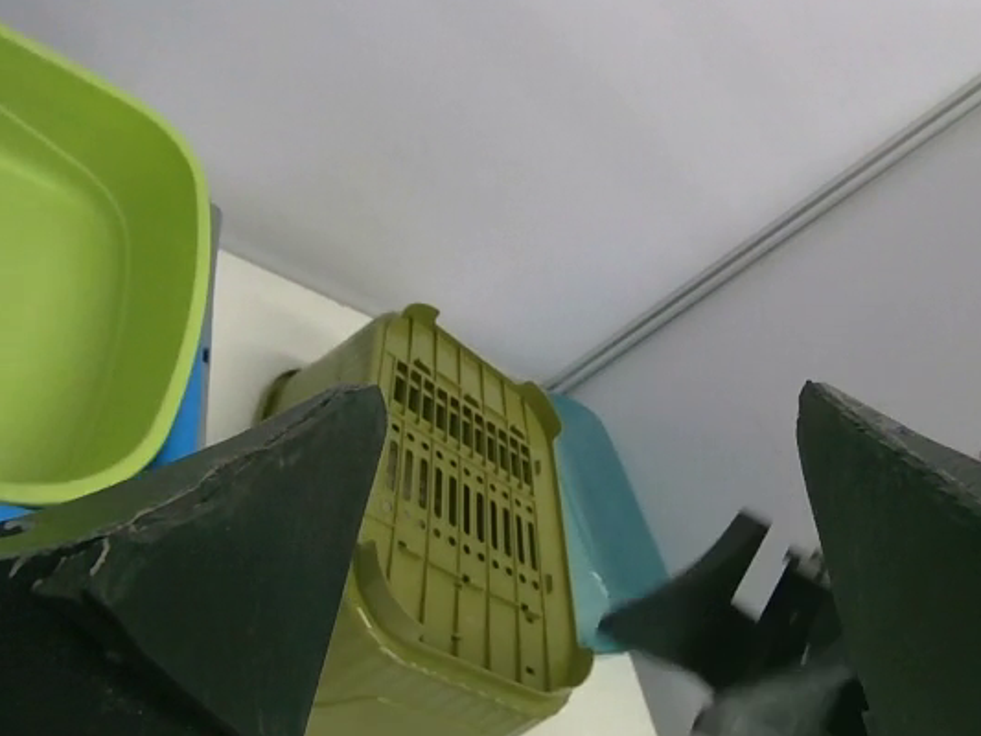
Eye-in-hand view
To shove the lime tub at (102, 212) toward the middle of the image, which side of it do you press on, right or left? -> Left.
To slide the lime tub at (102, 212) to the horizontal centre of the photo, which way should it move, right or left? -> Right.
